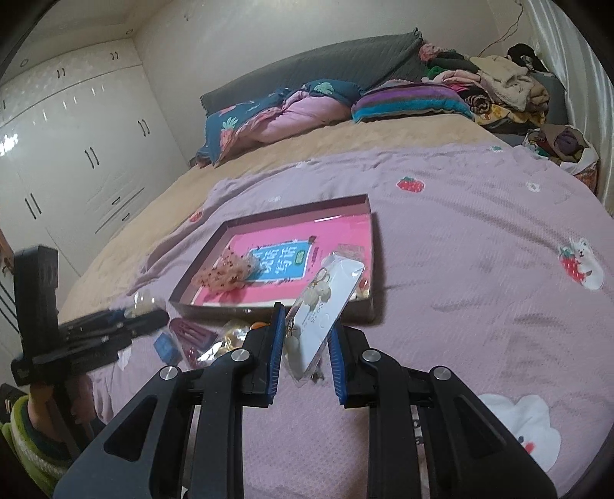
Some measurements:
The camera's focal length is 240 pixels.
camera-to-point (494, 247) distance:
9 inches.
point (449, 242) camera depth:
11 inches.
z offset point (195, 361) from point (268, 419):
2 inches.
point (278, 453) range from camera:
6 inches.
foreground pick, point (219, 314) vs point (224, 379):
Point (224, 379).
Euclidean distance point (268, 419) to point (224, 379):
7 inches.
